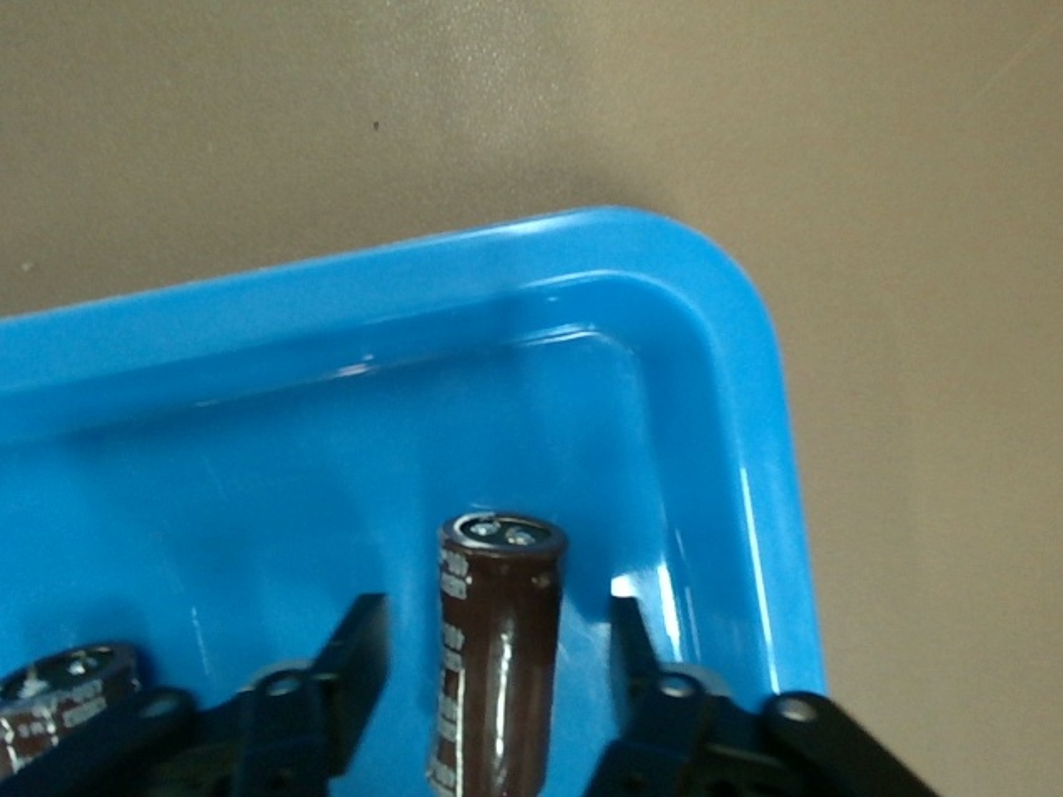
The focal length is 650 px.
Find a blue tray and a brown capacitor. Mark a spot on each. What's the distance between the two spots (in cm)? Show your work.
Blue tray: pixel (713, 349), depth: about 13.1 cm
Brown capacitor: pixel (497, 656), depth: about 13.6 cm
Gap across the image: about 7.9 cm
Depth gap = 13.6 - 13.1 = 0.5 cm
Distance = sqrt(gap across the image^2 + depth gap^2) = sqrt(7.9^2 + 0.5^2) = 7.9 cm
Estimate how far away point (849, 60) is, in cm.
15.7
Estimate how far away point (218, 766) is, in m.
0.104
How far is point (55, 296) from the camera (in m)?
0.154
